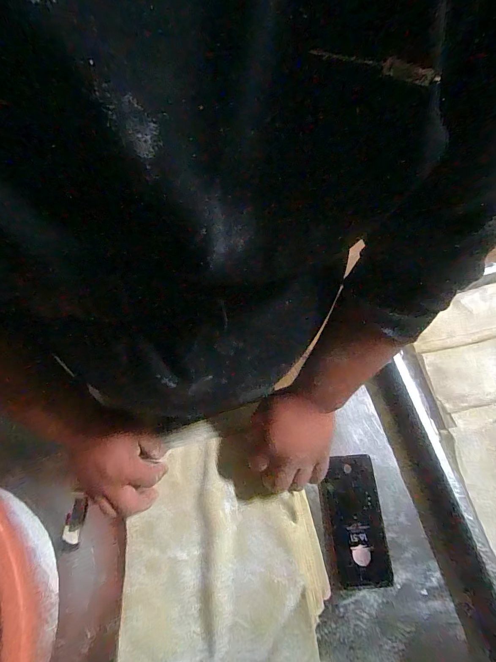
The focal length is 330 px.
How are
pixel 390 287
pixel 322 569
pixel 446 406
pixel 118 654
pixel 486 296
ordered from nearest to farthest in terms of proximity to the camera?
pixel 390 287 → pixel 118 654 → pixel 322 569 → pixel 446 406 → pixel 486 296

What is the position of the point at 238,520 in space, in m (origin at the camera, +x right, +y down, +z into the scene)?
(-0.012, 0.251, 0.436)

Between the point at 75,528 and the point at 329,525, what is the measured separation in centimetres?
35.9

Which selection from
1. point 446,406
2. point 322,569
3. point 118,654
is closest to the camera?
point 118,654

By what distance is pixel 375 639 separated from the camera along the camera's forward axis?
1.375 ft

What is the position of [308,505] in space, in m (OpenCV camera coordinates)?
(0.086, 0.250, 0.471)

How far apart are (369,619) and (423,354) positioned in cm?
37.1

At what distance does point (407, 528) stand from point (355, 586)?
0.339 ft

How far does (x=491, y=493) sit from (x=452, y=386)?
150 millimetres

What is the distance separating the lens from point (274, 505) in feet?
1.440

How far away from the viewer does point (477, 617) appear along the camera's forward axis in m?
0.409

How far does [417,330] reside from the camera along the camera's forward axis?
328 mm

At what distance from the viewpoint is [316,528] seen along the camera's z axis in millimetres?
461

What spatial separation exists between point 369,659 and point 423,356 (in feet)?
1.331

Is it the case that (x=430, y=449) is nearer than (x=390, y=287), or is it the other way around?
(x=390, y=287)

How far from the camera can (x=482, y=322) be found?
53.2cm

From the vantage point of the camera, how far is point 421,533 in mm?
453

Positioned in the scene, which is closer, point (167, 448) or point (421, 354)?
point (167, 448)

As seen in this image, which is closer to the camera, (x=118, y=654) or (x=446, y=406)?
(x=118, y=654)

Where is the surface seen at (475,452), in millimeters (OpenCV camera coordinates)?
(330, 176, 476)

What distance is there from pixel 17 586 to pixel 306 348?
37.6 cm

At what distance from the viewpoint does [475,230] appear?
26.2 centimetres

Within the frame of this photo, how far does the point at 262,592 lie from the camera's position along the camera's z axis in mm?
408
